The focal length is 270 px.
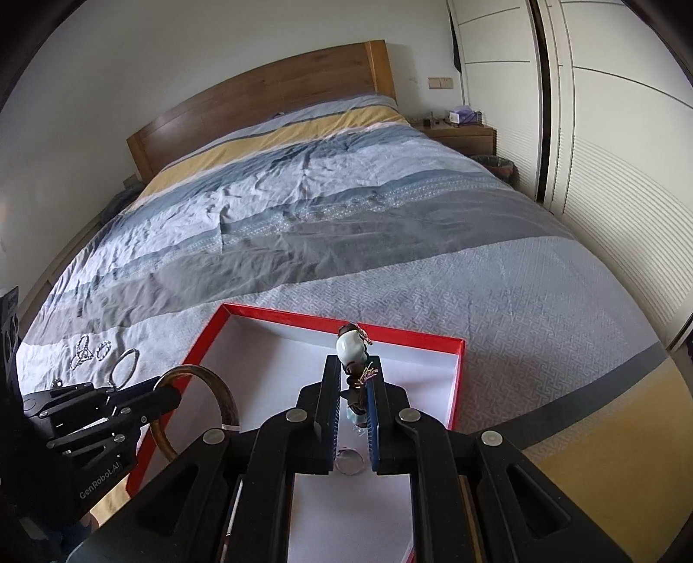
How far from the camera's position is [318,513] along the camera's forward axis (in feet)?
0.422

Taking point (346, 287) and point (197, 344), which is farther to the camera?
point (346, 287)

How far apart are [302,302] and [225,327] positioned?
0.259 ft

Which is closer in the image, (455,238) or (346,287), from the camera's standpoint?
(346,287)

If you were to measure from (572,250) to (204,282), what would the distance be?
49.1 centimetres

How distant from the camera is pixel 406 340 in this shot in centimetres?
17.1

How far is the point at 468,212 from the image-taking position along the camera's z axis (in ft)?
1.083

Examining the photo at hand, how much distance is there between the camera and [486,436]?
62mm

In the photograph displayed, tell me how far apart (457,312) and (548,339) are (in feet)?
0.281

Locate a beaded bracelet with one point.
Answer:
(352,351)

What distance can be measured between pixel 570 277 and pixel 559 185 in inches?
40.38

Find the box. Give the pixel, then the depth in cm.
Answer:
[457, 381], 13.7 cm

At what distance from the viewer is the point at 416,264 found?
0.888ft

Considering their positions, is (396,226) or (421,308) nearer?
(421,308)

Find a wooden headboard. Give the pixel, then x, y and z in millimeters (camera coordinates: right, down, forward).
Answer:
(260, 104), at (-557, -1154, 1244)

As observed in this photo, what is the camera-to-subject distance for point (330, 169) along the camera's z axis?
1.965 ft

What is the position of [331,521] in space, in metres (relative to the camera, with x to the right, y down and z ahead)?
(-0.013, 0.143, 0.124)

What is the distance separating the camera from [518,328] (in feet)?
0.626

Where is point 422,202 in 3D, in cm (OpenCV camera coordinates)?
(10.6, -13.9, 37.5)

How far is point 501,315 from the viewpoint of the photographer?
20.4 cm
